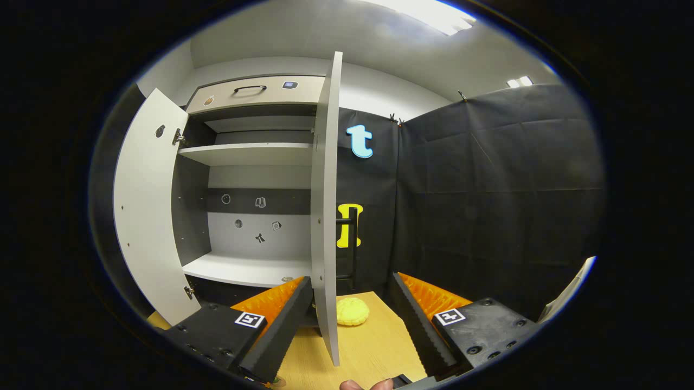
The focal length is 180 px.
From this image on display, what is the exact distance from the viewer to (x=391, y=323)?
55.8 cm

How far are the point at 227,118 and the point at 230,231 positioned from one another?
542 millimetres

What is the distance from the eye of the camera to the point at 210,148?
1.283 feet

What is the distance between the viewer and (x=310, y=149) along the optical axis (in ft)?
1.611

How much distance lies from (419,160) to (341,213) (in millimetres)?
653

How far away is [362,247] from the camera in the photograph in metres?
1.133

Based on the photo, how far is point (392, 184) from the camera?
1217mm

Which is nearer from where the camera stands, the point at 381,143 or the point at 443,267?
the point at 443,267

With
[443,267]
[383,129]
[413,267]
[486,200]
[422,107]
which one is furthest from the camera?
[422,107]

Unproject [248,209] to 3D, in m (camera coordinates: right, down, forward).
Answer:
(-0.441, 0.051, 0.679)

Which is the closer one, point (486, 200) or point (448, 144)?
point (486, 200)

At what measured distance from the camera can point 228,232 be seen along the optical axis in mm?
638

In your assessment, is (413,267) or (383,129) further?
(383,129)

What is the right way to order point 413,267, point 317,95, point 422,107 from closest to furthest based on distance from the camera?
1. point 317,95
2. point 413,267
3. point 422,107

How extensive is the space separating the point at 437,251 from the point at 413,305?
0.961m

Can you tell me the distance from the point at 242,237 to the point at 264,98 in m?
0.643

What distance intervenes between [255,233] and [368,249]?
2.503 ft

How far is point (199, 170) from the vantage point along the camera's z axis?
51.6 centimetres

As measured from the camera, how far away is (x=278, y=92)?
42.2 cm

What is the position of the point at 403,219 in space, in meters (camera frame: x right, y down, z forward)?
(0.384, 0.155, 1.143)

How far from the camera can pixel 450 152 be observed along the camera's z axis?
2.779ft

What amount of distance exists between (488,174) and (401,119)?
0.977 meters

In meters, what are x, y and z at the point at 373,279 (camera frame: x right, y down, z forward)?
(0.195, 0.680, 1.165)
